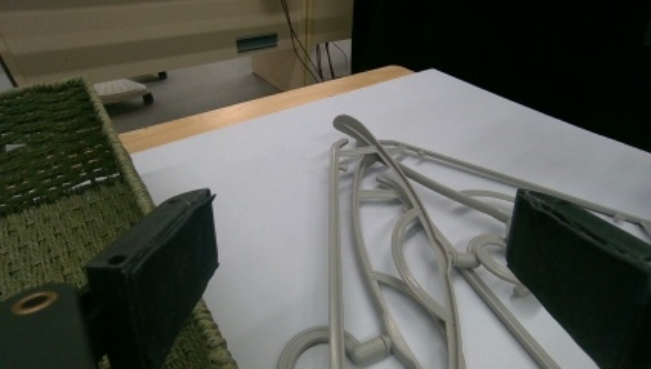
The depth of the surface at column 158, row 134 is 46.7 cm.
The surface at column 200, row 272 is at a depth of 8.4 cm.
Between the surface at column 320, row 328 and the surface at column 34, row 145, the nearer to the camera turns out to be the surface at column 320, row 328.
The distance from the camera to the surface at column 131, row 99 minus the distance to the surface at column 492, row 205 comes out to 129.6 cm.
Measured from the camera, the surface at column 352, row 317 is 26.3 cm away.
